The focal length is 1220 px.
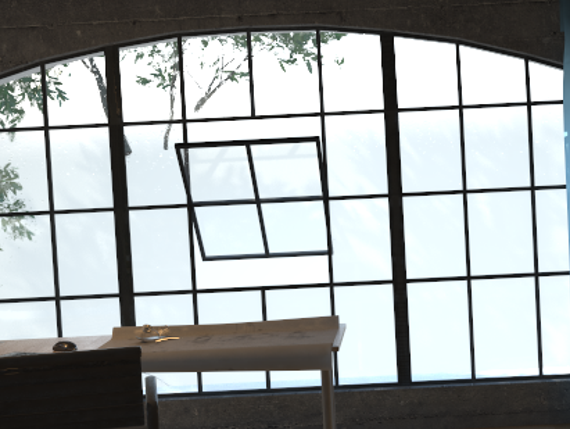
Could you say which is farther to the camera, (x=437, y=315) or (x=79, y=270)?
(x=79, y=270)

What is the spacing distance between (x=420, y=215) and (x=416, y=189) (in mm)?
479

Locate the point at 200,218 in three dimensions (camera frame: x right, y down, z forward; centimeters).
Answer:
(-135, 7, 1999)

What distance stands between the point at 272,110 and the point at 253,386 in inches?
208

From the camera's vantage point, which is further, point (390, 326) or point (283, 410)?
point (390, 326)

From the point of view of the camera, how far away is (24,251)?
2155 centimetres

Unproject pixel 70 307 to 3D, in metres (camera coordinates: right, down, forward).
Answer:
(-3.54, 1.54, 20.74)

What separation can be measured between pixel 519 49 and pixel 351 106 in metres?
13.8

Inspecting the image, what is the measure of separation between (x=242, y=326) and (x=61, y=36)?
2141 millimetres

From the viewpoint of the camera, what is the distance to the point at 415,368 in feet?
55.1

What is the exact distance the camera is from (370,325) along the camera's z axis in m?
17.6

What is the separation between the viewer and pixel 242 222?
19.7 meters

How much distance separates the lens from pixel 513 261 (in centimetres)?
1680

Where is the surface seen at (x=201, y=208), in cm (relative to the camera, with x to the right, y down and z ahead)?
(-132, -9, 1996)

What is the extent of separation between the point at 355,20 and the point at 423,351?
37.5 feet

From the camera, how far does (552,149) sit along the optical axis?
57.3ft

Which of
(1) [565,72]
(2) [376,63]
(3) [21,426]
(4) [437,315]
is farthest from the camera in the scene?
(2) [376,63]

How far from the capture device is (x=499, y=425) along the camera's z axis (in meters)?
5.96

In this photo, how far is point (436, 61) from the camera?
1926cm

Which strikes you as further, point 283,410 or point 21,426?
point 283,410

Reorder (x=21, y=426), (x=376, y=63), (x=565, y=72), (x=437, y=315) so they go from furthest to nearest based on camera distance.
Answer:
(x=376, y=63)
(x=437, y=315)
(x=565, y=72)
(x=21, y=426)

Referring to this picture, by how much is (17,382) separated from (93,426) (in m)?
0.25

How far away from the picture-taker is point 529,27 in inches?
230
